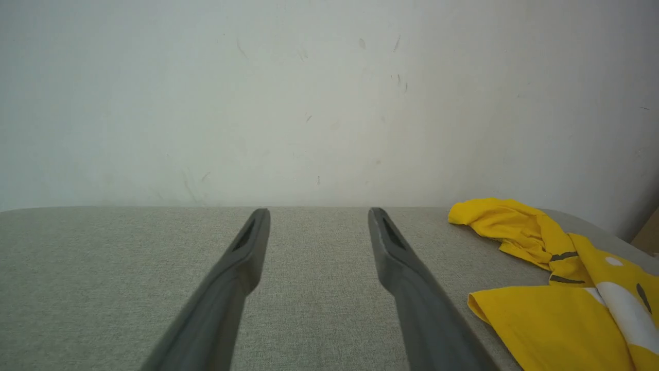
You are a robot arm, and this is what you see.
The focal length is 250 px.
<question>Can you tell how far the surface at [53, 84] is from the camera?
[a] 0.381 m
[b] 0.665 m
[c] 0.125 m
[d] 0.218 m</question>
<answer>a</answer>
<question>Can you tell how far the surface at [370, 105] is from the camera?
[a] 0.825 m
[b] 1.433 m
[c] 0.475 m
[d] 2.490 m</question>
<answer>c</answer>
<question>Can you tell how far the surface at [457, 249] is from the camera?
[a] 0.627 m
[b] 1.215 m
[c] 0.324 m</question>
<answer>c</answer>
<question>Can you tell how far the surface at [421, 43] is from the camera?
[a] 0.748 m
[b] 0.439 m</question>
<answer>b</answer>
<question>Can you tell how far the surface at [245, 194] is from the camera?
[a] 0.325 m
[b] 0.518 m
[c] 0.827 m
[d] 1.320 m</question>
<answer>b</answer>
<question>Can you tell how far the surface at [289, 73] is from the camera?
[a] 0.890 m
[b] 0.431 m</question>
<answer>b</answer>
